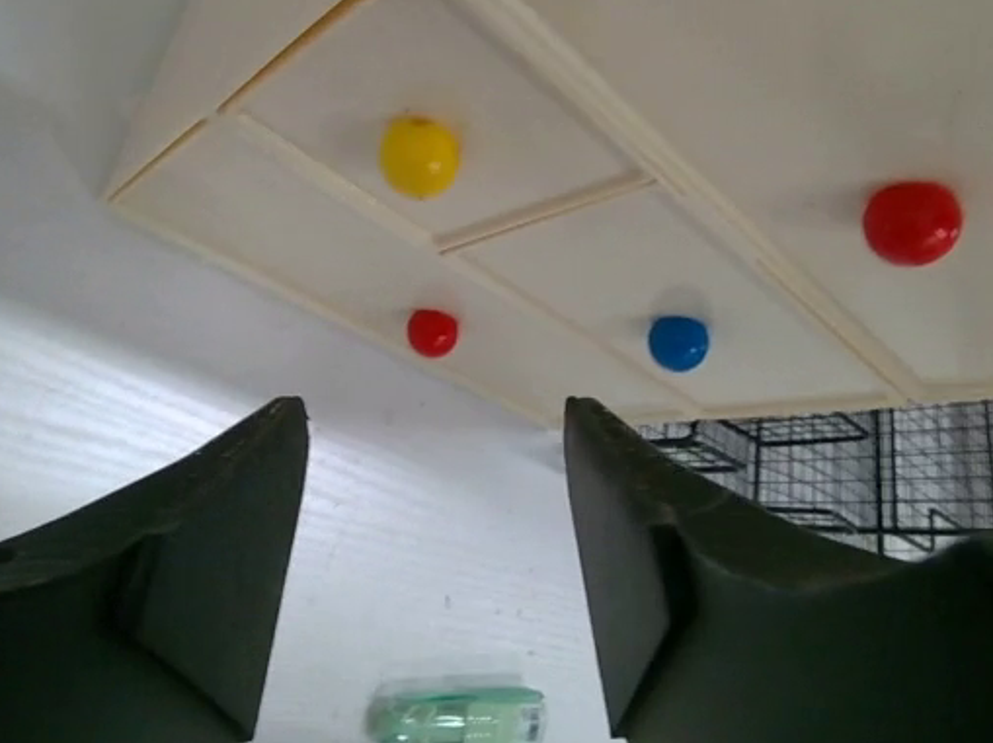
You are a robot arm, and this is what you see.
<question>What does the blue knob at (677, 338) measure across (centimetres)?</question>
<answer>1.9 cm</answer>
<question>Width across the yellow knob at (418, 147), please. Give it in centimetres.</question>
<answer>1.8 cm</answer>
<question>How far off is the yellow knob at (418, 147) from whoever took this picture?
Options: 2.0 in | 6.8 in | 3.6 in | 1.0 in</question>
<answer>6.8 in</answer>
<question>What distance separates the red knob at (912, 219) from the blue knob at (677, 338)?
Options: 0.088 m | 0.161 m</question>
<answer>0.088 m</answer>
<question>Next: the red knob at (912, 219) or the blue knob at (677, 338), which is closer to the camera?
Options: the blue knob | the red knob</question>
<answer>the red knob</answer>
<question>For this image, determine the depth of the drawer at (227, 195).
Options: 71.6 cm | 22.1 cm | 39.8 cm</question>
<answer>22.1 cm</answer>
